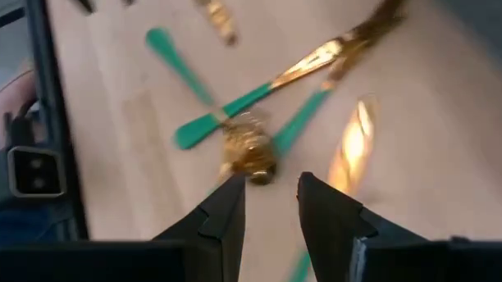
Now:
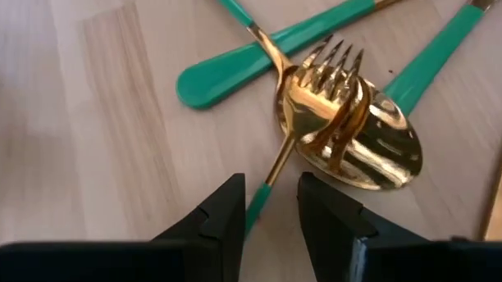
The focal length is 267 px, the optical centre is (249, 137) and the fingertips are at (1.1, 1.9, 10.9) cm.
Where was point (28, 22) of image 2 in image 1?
[93, 99]
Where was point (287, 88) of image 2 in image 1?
[230, 136]
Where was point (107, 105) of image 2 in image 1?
[139, 148]
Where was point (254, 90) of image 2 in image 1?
[213, 137]
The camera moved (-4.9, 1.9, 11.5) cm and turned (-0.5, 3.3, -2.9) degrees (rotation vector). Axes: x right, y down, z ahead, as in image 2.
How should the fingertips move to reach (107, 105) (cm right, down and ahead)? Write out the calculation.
Same point in image 1: (139, 148)
Lens distortion: small
Without the rotation = (139, 148) rotated by (0.5, -3.3, 2.9) degrees = (120, 140)
Disparity in y = 140 - 105 = 35 px
Pixels from centre = 140 - 137 = 3 px
Depth = (focal length × move down - pixels from centre × move ahead) / disparity = (267 × 1.9 - 3 × 11.5) / 35 = (507.3 - 34.5) / 35 = 472.8 / 35 = 13.5 cm
Right of the camera = (x - centre x) × depth / focal length = (107 - 249) × 13.5 / 267 = -7.2 cm
Down from the camera = (y - centre y) × depth / focal length = (105 - 137) × 13.5 / 267 = -1.6 cm
Offset = (right, down, depth) - fingertips = (-7.2, -1.6, 13.5) - (1.1, 1.9, 10.9) = (-8.3, -3.5, 2.6) cm
Between the fingers? no
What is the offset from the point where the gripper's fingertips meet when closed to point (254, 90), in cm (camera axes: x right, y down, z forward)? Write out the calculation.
Same point in image 1: (213, 137)
Lens distortion: small
Without the rotation = (213, 137) rotated by (0.5, -3.3, 2.9) degrees = (197, 132)
Disparity in x = 197 - 254 = -57 px
Pixels from centre = 197 - 249 = -52 px
Depth = (focal length × move right - pixels from centre × move ahead) / disparity = (267 × (-4.9) - (-52) × 11.5) / (-57) = (-1308.3 - (-598)) / (-57) = -710.3 / (-57) = 12.5 cm
Right of the camera = (x - centre x) × depth / focal length = (254 - 249) × 12.5 / 267 = 0.2 cm
Down from the camera = (y - centre y) × depth / focal length = (90 - 137) × 12.5 / 267 = -2.2 cm
Offset = (right, down, depth) - fingertips = (0.2, -2.2, 12.5) - (1.1, 1.9, 10.9) = (-0.9, -4.1, 1.6) cm
Between the fingers? no
